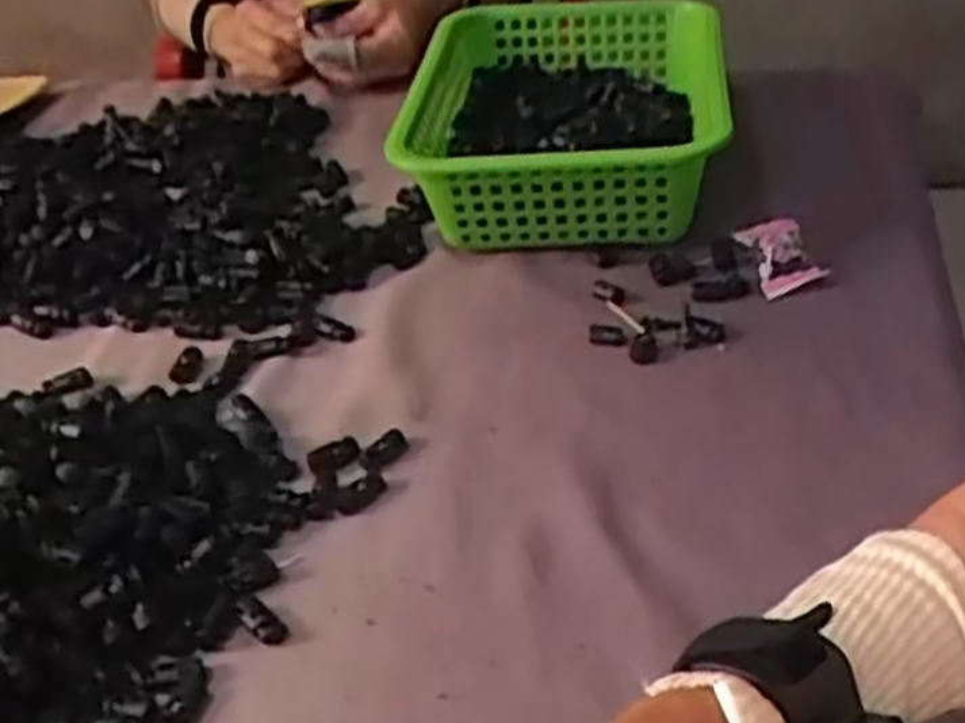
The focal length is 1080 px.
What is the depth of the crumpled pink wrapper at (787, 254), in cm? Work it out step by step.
Endpoints: (763, 221), (799, 290)
Real size ~ 5.0 cm
Size in pixels = sqrt((799 - 763)**2 + (290 - 221)**2) = 78 px
Depth = focal length * real size / size in pixels = 1080 * 5.0 / 78 = 69.2 cm
